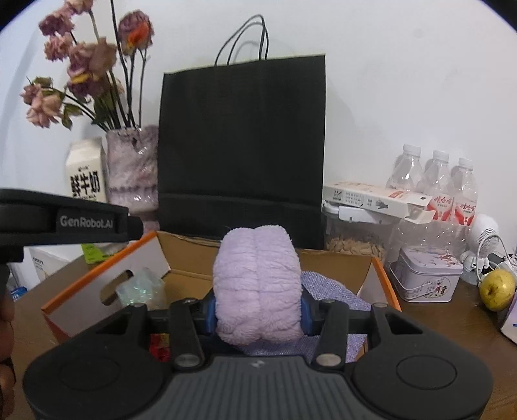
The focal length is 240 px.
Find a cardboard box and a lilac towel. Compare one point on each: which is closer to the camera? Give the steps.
Cardboard box: pixel (184, 261), depth ≈ 36.1 cm
Lilac towel: pixel (257, 285), depth ≈ 11.1 cm
Comparison: 11.1 < 36.1
Closer: lilac towel
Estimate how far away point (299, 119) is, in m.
0.269
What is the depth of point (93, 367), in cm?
4.4
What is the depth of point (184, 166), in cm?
33.7
